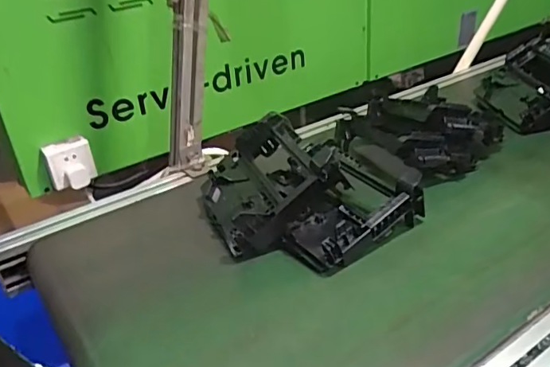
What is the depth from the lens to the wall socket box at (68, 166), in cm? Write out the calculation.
Opposite edges: (64, 140), (78, 189)
True span across the view ≈ 10.3 cm
Apparent span = √((78 − 64)² + (189 − 140)²) = 51 px
Focal length ≈ 530 px
Distance = focal length × true span ÷ apparent span = 530 × 10.3 ÷ 51 = 107.0 cm
